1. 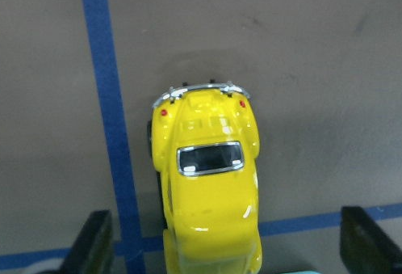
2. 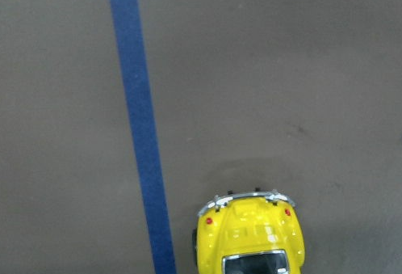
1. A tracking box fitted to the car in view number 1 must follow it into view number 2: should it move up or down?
Down.
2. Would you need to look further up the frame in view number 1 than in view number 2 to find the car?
Yes.
